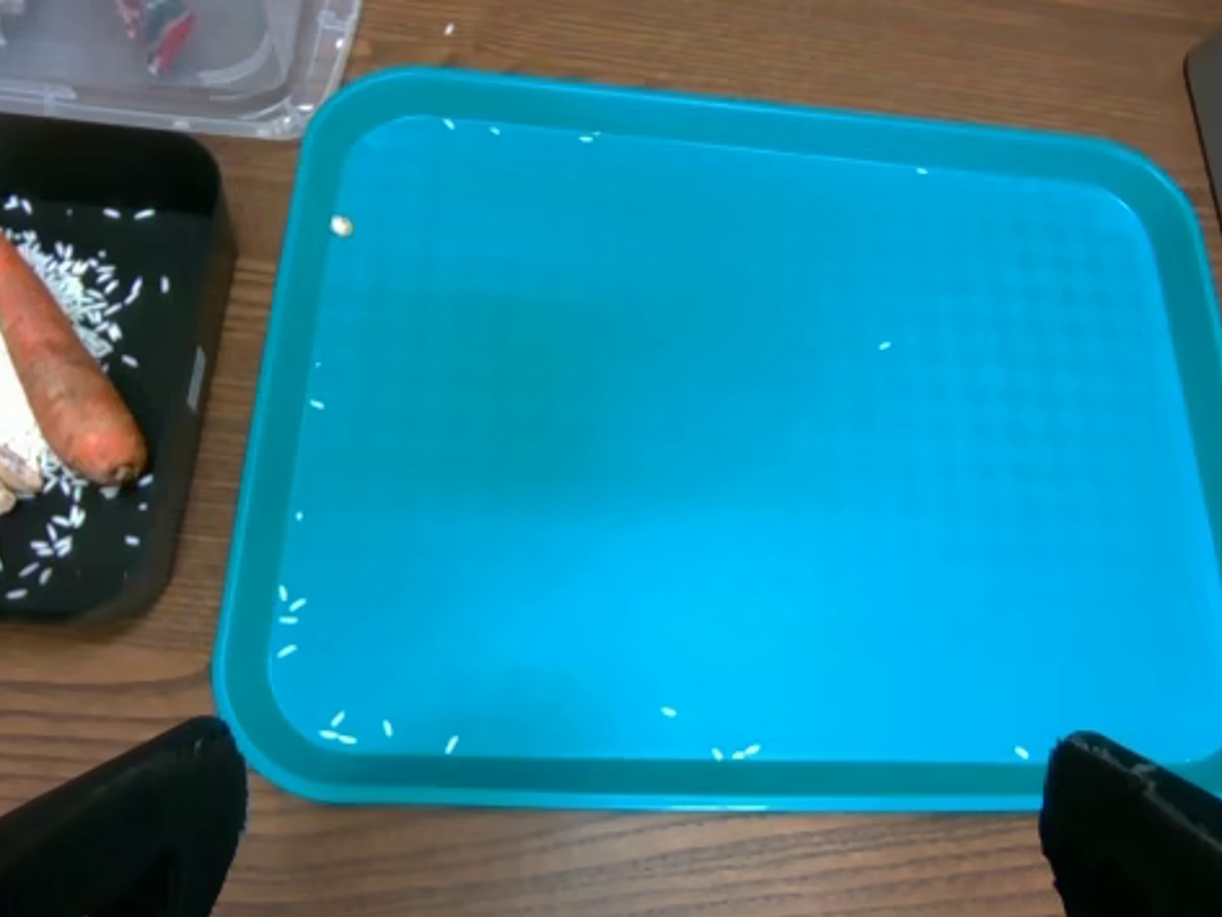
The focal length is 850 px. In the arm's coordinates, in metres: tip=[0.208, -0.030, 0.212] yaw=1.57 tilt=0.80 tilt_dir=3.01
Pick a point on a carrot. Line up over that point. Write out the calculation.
Carrot: at (89, 428)
Going straight down, the gripper lands at: (557, 760)
Gap right in the picture ≈ -0.170 m
Gap up in the picture ≈ 0.108 m
Picture right, in the arm's axes = (cos(yaw), sin(yaw)) = (cos(1.57), sin(1.57)) = (0.001, 1.000)
Picture up, in the arm's axes = (-sin(yaw), cos(yaw)) = (-1.000, 0.001)
Move = gap right · picture right + gap up · picture up = -0.170 · (0.001, 1.000) + 0.108 · (-1.000, 0.001) = (-0.108, -0.170) m
Target = tip + move = (0.208, -0.030) + (-0.108, -0.170) = (0.100, -0.200) m
Distance to move = √((-0.108)² + (-0.170)²) = 0.201 m
Lined up already (within 0.02 m)? 0.201 ≥ 0.02, so no
